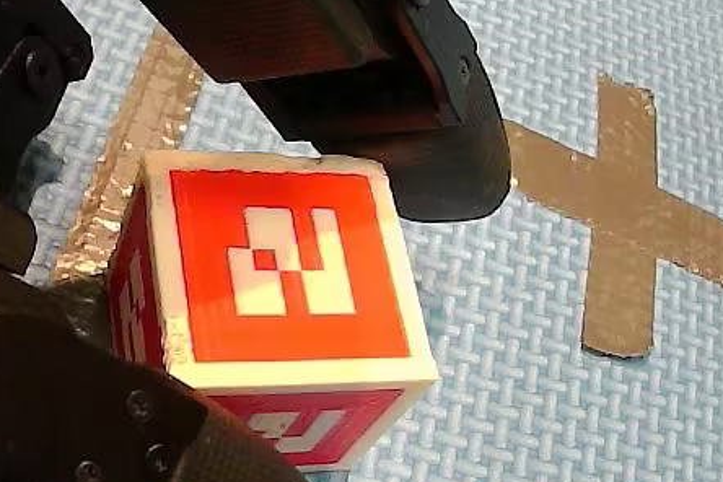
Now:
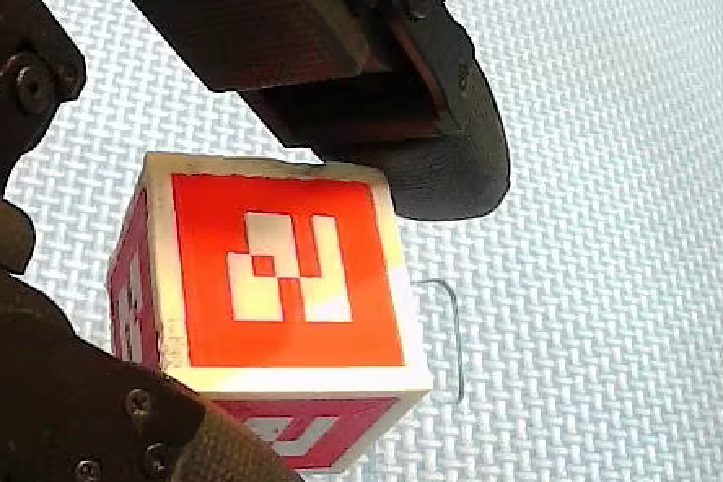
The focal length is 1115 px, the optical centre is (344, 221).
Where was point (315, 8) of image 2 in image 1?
moved
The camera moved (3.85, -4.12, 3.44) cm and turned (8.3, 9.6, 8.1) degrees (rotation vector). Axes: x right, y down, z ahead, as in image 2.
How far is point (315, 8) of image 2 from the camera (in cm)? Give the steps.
Match in image 1: it moved, so can't triangulate
Depth ≈ 11.5 cm
